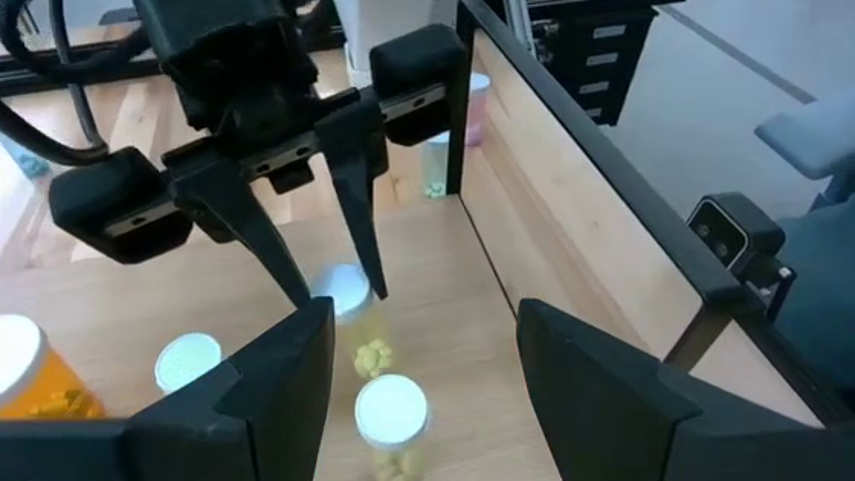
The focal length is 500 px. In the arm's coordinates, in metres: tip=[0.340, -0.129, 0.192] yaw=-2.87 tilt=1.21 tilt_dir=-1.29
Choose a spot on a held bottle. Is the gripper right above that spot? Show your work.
Held bottle: at (345, 283)
Spot straight below the gripper: below the picture
Offset right in the picture ≈ -0.027 m
Offset up in the picture ≈ 0.070 m
Picture right, in the arm's axes = (cos(yaw), sin(yaw)) = (cos(-2.87), sin(-2.87)) = (-0.963, -0.268)
Picture up, in the arm's axes = (-sin(yaw), cos(yaw)) = (0.268, -0.963)
Move = offset right × picture right + offset up × picture up = -0.027 × (-0.963, -0.268) + 0.070 × (0.268, -0.963) = (0.045, -0.060) m
Goal = tip + move = (0.340, -0.129) + (0.045, -0.060) = (0.385, -0.189) m
Distance to move = √(0.045² + (-0.060)²) = 0.075 m
Lined up (within 0.02 m)? 0.075 ≥ 0.02, so no
